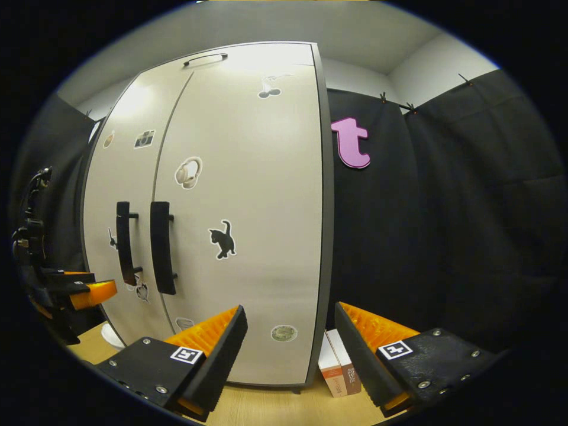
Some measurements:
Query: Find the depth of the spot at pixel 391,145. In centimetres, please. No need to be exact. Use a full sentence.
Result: From the lens, the spot at pixel 391,145 is about 74cm away.
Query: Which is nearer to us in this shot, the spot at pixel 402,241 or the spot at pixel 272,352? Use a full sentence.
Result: When the spot at pixel 402,241 and the spot at pixel 272,352 are compared by distance to the camera, the closer is the spot at pixel 272,352.
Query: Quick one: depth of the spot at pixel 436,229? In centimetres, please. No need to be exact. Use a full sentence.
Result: The photo places the spot at pixel 436,229 at a depth of 66cm.
